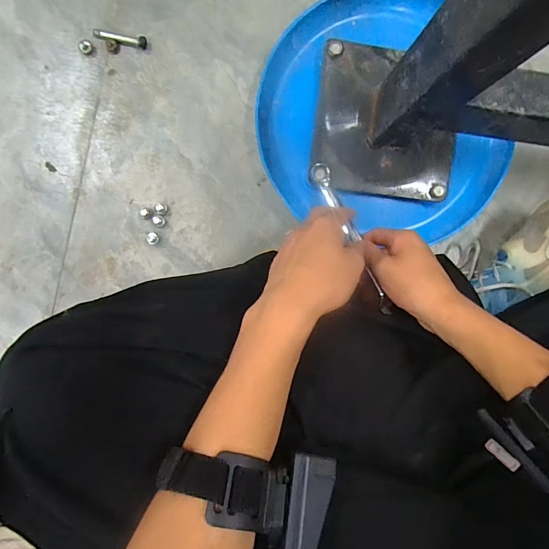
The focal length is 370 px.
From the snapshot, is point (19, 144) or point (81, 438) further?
point (19, 144)

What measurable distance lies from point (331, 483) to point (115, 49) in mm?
489

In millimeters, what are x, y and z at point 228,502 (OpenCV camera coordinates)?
(-24, 121, 195)

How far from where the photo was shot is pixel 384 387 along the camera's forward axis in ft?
1.105

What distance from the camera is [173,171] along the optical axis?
0.436 m

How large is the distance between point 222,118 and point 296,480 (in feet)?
1.254

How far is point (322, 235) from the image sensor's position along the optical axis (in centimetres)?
28.9

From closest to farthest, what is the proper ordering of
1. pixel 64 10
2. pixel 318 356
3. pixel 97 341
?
pixel 97 341 < pixel 318 356 < pixel 64 10

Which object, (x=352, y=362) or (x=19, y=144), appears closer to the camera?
(x=352, y=362)

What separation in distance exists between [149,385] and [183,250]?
22.4 centimetres

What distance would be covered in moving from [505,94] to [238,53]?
0.289 m

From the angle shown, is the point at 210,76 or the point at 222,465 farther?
the point at 210,76

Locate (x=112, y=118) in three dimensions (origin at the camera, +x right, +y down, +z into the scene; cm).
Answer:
(-19.0, -18.3, 43.3)

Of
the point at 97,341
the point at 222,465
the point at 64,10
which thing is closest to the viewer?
the point at 222,465

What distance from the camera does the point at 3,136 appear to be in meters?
0.427

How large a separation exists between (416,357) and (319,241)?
157 millimetres

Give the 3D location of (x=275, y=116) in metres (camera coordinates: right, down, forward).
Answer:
(0.001, -0.184, 0.428)

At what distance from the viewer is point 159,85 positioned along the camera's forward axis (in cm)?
43.0

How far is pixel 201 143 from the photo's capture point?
43.5cm

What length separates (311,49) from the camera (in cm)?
42.8

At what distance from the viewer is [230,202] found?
44.1 cm

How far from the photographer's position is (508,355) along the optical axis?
26.2 cm

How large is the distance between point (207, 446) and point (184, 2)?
475 millimetres
